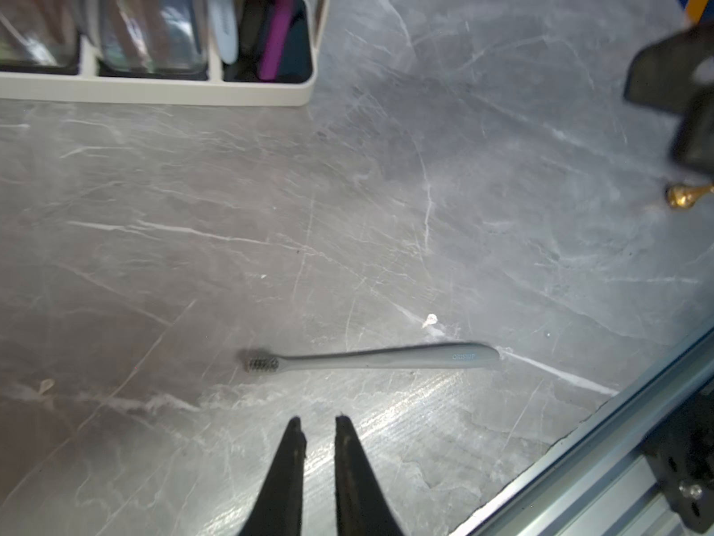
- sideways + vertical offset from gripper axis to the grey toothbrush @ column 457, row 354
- Right: 102mm and down: 71mm
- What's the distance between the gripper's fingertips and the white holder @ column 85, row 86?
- 237mm
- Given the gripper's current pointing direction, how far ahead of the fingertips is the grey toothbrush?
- 110mm
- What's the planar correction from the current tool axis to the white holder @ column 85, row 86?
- Left: 151mm and up: 96mm
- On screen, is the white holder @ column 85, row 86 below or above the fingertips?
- Above
